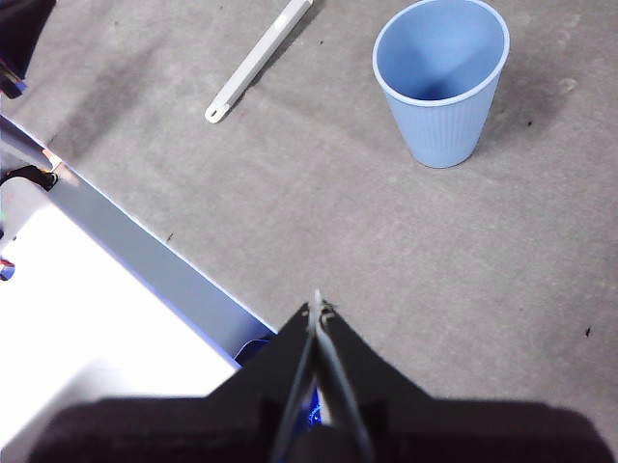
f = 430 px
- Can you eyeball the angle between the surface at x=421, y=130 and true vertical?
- 9 degrees.
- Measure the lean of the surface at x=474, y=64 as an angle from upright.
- 8 degrees.
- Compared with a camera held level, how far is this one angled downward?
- 64 degrees.
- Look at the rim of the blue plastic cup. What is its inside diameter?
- 0.071m.
